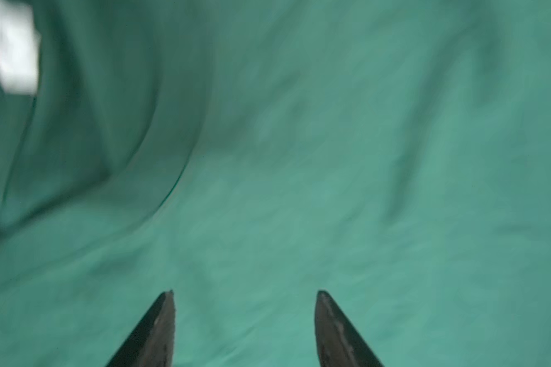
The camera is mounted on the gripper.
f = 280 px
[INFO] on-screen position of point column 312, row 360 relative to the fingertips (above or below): below
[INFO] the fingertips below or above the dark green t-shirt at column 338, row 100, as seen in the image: below
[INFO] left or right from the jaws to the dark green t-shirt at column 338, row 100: right
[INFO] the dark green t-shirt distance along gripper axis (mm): 85
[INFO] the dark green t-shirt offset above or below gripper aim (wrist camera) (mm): 42 up
